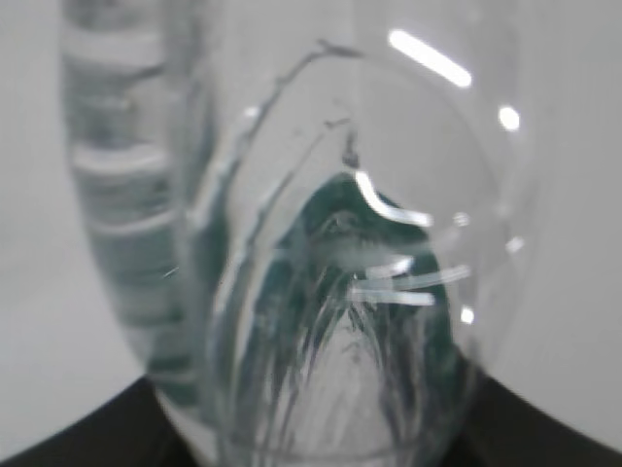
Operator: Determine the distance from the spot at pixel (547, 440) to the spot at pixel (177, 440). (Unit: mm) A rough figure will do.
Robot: Around 50 millimetres
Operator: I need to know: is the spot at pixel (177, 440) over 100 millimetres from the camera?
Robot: No
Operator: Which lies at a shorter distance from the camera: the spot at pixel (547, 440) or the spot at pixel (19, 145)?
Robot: The spot at pixel (547, 440)
